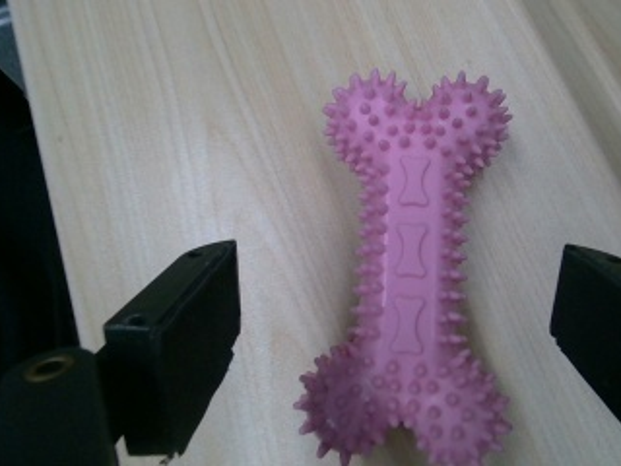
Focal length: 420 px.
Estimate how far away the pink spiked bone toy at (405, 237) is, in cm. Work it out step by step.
Real span ≈ 9.5 cm
Edges: (402, 423), (408, 101)
Span in pixels = sqrt((408 - 402)^2 + (423 - 101)^2) = 322 px
Depth = focal length * real span / span in pixels = 420 * 9.5 / 322 = 12.4 cm
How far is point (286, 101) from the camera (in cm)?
16.4
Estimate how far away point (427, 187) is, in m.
0.13
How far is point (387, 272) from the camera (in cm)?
12.0
